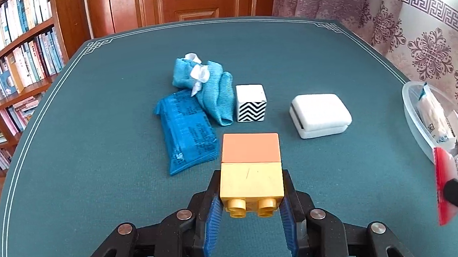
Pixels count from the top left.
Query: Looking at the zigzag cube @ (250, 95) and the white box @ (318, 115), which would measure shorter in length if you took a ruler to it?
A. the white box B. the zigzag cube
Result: B
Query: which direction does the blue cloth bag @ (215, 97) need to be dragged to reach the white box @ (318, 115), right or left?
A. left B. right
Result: B
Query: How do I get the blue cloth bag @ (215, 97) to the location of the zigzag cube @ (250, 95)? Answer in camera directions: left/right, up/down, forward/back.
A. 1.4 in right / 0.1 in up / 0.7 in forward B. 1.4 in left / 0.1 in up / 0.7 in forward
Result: A
